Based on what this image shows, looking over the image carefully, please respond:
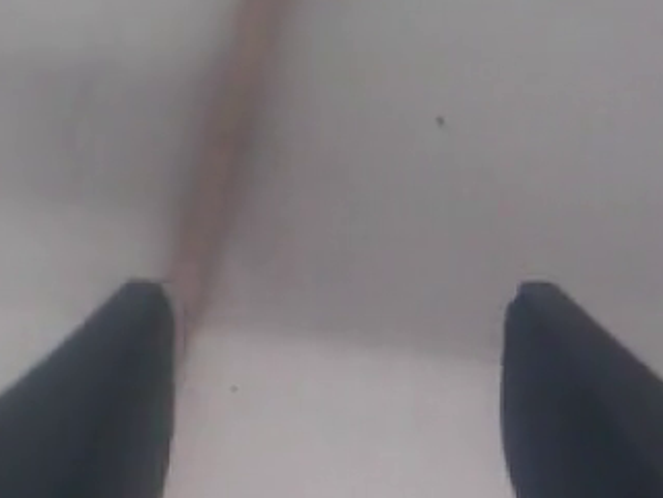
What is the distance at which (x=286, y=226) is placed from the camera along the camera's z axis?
16.5cm

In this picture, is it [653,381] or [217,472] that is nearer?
[653,381]

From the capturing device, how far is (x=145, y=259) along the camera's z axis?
175 millimetres

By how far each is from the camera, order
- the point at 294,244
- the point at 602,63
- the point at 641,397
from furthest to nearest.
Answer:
the point at 294,244 → the point at 602,63 → the point at 641,397

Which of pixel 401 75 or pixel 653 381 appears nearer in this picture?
pixel 653 381

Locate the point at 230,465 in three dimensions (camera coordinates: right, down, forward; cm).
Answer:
(-1.8, 3.9, 19.4)

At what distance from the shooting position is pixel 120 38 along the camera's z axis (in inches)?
6.06

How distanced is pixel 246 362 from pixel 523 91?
0.070m

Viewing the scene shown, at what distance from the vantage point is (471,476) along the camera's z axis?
184mm

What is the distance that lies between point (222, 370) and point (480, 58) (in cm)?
7.5

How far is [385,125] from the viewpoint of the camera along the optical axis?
152mm

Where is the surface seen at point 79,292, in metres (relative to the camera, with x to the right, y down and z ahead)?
(-0.044, 0.007, 0.181)

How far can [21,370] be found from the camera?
19.3 centimetres

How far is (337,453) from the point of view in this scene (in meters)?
0.188

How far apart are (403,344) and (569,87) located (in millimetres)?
53

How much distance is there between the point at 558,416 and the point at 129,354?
0.041m

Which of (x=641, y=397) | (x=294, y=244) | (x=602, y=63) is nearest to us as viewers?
(x=641, y=397)

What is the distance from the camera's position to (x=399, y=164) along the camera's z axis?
0.509ft

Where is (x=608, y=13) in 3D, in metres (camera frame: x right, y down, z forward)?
(0.038, -0.032, 0.136)

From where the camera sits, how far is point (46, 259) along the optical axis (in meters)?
0.179

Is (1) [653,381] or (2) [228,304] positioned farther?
(2) [228,304]

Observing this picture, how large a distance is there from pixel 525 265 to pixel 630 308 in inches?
0.68

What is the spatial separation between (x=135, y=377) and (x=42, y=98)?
0.076 meters
